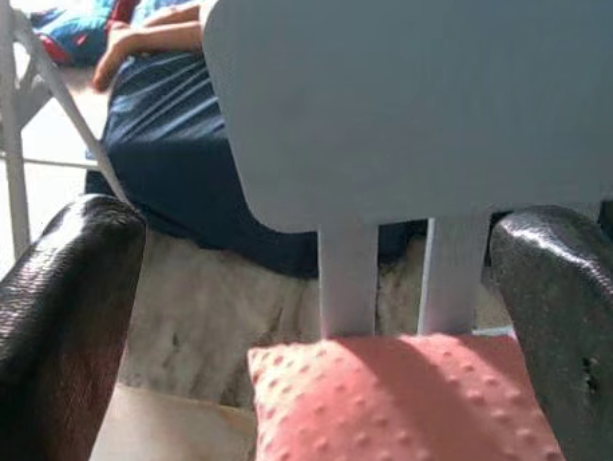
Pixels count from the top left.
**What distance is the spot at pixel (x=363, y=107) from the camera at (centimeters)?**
Close to 35.9 centimeters.

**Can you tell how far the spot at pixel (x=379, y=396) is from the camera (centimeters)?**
That's 41.8 centimeters.

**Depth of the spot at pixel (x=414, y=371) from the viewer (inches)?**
17.1 inches, roughly.

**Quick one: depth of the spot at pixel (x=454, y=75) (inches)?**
Maybe 13.9 inches.

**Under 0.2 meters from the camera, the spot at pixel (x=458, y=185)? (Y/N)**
N

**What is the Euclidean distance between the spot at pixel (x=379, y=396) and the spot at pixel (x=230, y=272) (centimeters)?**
56.8 centimeters

